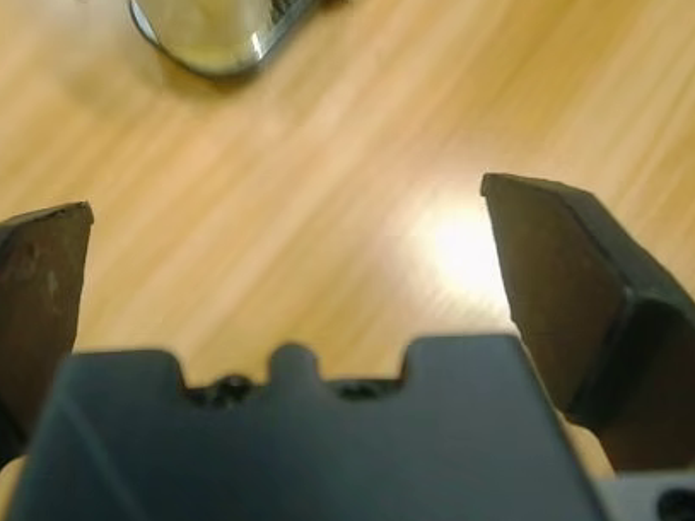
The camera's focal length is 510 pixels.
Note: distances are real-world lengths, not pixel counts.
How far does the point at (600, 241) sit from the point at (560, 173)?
220 mm
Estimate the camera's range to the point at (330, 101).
282 mm
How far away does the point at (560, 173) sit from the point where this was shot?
289 mm
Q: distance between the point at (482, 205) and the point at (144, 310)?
187 mm
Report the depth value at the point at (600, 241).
87 mm
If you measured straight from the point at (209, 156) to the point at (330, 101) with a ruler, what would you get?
74 mm
